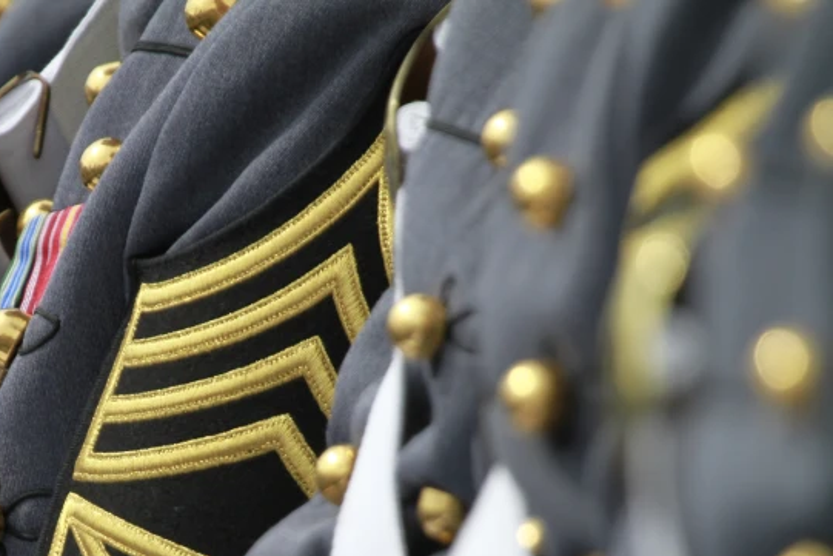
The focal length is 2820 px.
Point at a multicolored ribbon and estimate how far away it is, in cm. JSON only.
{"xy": [48, 253], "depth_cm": 85.6}
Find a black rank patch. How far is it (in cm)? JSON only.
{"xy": [193, 461], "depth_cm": 77.9}
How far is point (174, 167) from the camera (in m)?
0.80
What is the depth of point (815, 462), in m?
0.53
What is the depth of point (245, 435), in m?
0.77
